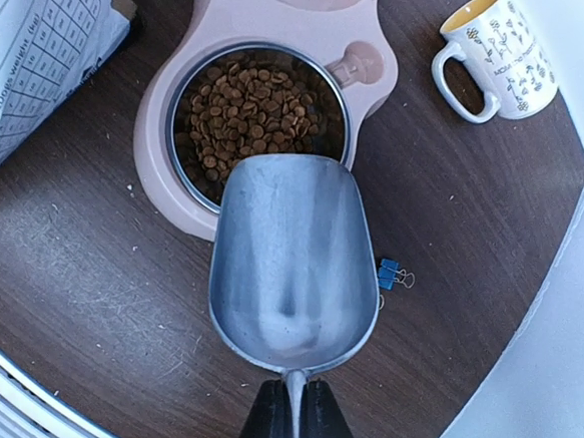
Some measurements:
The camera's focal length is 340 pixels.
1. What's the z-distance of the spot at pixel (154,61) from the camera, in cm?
roughly 22.2 centimetres
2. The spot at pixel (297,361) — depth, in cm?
roughly 9.7 centimetres
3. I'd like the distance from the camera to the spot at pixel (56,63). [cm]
roughly 11.9 centimetres
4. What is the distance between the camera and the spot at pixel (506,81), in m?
roughly 0.266 metres
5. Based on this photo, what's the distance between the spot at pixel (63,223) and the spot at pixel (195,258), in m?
roughly 0.105 metres
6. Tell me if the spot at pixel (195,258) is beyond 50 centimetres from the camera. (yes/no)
no
